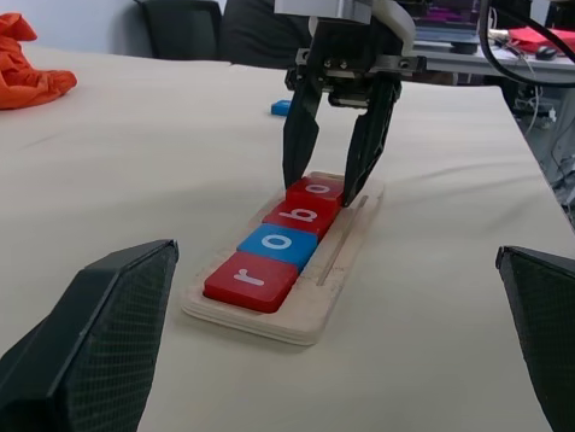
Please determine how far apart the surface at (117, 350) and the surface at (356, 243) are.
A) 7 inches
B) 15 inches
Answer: A)
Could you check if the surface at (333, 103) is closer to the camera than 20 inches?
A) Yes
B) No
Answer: A)
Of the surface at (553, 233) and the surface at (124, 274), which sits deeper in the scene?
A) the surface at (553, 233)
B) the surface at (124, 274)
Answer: A)
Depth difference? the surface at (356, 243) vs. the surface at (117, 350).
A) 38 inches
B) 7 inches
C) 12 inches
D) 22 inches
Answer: B)
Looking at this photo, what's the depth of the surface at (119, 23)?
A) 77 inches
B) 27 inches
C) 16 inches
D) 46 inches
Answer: D)
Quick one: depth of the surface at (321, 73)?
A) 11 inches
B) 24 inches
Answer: A)
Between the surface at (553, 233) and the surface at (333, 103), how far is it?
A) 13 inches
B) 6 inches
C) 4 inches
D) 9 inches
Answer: B)
